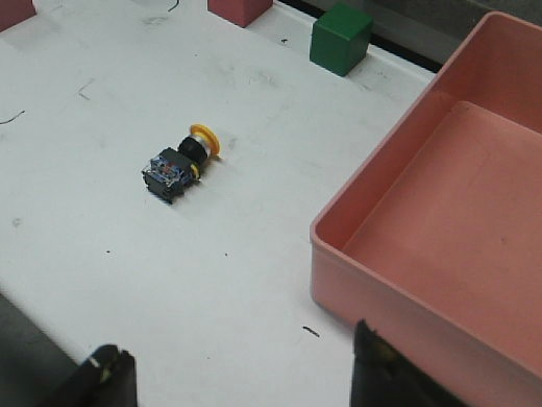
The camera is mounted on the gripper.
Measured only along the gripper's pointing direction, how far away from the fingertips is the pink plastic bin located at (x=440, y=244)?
Roughly 329 mm.
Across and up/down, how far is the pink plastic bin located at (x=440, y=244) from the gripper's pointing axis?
Right 180 mm, down 94 mm.
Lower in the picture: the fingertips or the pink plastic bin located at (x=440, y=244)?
The fingertips.
